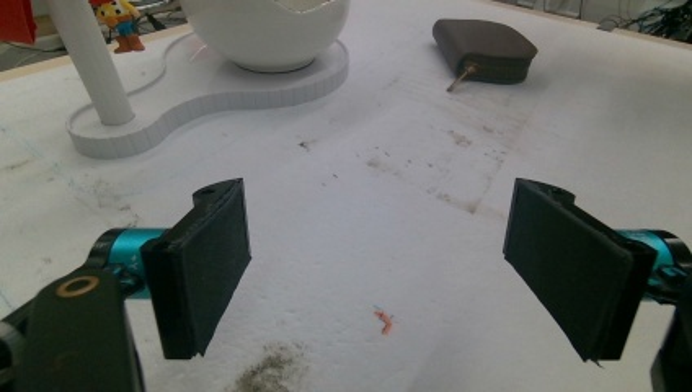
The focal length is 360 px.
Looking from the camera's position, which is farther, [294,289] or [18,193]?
[18,193]

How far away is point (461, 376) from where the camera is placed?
0.458 feet

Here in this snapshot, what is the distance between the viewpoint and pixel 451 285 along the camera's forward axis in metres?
0.17

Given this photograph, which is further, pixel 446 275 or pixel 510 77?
pixel 510 77

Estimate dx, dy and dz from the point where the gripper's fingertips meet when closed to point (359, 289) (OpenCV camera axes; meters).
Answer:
(-0.003, 0.036, 0.052)

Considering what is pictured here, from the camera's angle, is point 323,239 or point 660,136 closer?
point 323,239

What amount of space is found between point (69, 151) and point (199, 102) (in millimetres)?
89

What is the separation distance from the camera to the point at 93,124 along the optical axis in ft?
0.75

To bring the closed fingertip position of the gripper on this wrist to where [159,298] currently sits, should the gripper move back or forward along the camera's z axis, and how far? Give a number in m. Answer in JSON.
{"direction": "back", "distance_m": 0.045}

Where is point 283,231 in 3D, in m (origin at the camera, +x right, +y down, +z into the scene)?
(-0.034, 0.019, 0.189)

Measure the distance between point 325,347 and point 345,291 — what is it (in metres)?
0.03

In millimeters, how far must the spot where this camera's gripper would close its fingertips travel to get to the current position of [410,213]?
96

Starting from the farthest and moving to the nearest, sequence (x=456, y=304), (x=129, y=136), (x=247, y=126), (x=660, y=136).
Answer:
(x=660, y=136), (x=247, y=126), (x=129, y=136), (x=456, y=304)

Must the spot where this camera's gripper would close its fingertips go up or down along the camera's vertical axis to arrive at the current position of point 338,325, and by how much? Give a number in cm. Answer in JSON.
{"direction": "down", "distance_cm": 4.8}

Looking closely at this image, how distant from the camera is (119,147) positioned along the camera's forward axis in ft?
0.74

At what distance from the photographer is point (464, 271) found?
6.96 inches

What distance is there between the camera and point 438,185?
0.741 feet

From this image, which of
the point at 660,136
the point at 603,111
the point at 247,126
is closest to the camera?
the point at 247,126

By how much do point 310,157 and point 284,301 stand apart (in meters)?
0.11

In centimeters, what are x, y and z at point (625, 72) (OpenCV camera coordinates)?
(31.5, -13.9, 39.6)

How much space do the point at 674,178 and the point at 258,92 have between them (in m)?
0.31

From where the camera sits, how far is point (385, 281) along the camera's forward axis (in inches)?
6.70

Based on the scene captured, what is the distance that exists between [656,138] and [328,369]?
326mm

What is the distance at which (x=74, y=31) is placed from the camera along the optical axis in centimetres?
19.6

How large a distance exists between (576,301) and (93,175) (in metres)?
0.25

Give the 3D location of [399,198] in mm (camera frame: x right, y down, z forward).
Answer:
(32, 1, 215)

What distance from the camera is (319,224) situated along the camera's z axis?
195 mm
